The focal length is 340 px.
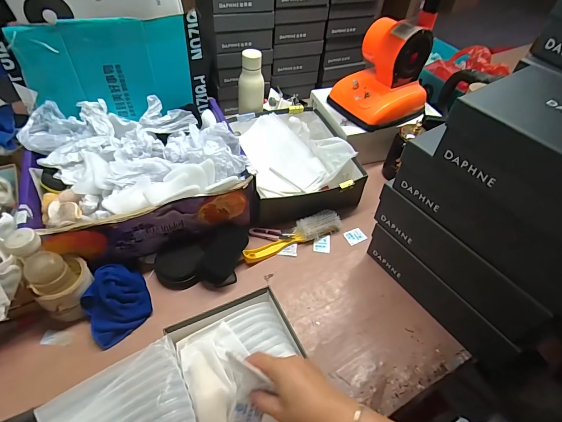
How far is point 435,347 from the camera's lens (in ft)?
1.957

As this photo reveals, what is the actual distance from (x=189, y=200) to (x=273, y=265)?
0.702ft

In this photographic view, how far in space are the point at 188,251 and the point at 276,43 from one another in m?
0.645

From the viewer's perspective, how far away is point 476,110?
0.405m

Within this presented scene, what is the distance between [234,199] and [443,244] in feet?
1.277

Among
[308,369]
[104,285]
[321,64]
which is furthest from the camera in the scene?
[321,64]

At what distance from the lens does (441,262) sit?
56.9 cm

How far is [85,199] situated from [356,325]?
1.800 ft

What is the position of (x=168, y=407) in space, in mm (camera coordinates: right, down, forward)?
(-141, 247, 428)

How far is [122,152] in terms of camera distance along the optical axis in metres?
0.650

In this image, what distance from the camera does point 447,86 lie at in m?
0.922

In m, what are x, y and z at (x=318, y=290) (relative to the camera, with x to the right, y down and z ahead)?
(0.074, 0.154, 0.665)

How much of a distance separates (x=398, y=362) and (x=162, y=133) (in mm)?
615

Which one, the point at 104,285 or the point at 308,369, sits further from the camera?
the point at 104,285

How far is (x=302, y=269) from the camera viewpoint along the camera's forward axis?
700 mm

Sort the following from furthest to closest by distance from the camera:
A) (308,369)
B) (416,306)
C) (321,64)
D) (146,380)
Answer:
(321,64)
(416,306)
(146,380)
(308,369)

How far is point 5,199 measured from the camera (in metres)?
0.676

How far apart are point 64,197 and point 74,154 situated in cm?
9.0

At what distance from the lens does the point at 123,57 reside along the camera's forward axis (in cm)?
67.3

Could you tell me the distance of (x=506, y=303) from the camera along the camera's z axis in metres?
0.497

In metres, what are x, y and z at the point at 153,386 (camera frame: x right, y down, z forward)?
(-0.169, 0.232, 0.451)

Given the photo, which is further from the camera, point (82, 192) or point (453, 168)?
point (82, 192)

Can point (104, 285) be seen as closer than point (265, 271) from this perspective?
Yes
